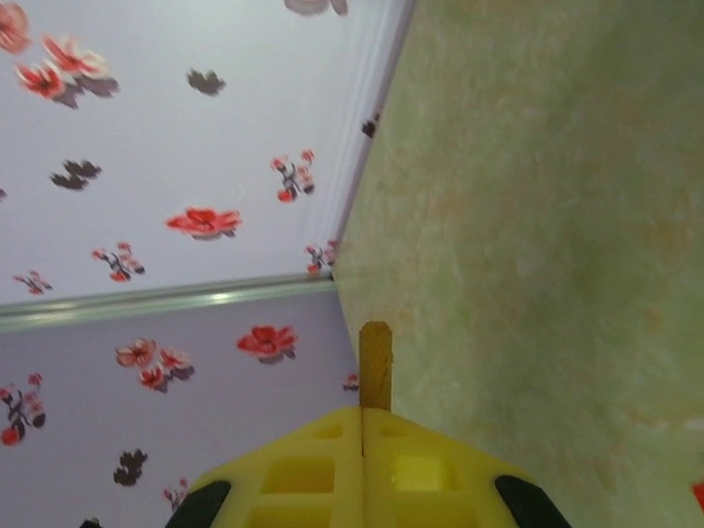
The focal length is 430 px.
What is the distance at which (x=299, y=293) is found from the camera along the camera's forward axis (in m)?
0.937

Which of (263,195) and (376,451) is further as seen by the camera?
(263,195)

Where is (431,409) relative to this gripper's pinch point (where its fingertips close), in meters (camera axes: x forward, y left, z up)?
(0.421, -0.090, -0.138)

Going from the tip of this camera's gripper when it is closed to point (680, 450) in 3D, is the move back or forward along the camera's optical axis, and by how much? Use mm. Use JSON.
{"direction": "forward", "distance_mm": 143}

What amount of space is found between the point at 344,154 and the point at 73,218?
423mm

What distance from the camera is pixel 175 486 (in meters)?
0.695

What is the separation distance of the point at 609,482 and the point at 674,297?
0.137m

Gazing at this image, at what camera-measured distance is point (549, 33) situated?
0.958ft

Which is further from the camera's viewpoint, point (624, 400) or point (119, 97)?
point (119, 97)

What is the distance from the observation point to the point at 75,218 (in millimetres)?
641

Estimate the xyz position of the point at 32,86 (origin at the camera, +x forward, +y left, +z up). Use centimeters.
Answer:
(46.9, 35.7, 19.8)

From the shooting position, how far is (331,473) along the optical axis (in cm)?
7.1

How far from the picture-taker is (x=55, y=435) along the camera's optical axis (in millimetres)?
699

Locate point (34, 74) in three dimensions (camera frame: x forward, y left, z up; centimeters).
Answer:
(45.9, 34.7, 20.6)

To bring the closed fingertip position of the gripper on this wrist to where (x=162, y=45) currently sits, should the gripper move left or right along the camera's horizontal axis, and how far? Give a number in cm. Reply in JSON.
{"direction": "left", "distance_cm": 21.4}

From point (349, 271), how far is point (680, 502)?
1.892 feet

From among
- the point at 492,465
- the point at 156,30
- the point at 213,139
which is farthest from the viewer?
the point at 213,139

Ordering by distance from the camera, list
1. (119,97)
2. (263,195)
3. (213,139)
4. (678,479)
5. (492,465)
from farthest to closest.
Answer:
1. (263,195)
2. (213,139)
3. (119,97)
4. (678,479)
5. (492,465)

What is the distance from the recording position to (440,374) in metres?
0.487

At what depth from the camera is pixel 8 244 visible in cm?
64.9

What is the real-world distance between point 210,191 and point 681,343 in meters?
0.616

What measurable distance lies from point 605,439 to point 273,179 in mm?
555

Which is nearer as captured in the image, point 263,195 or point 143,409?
point 263,195

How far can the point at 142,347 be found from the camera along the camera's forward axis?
0.804m

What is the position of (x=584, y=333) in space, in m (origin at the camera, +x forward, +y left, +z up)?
(0.290, -0.156, -0.047)

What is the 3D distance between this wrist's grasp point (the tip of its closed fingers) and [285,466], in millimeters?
26

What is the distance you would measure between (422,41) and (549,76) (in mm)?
198
